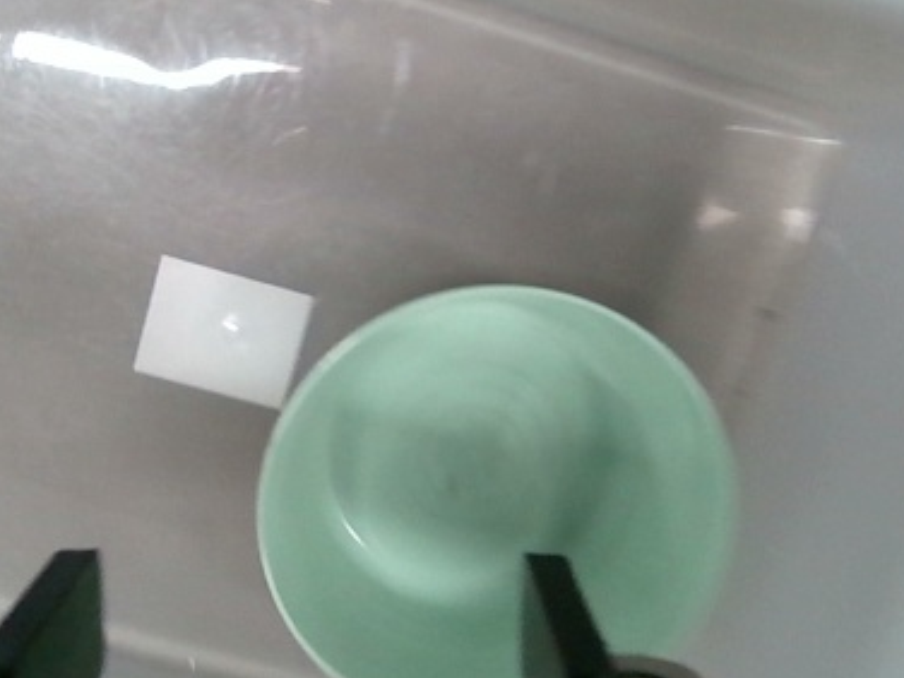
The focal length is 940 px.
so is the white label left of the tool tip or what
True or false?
true
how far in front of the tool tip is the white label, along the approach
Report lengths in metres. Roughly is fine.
0.11 metres
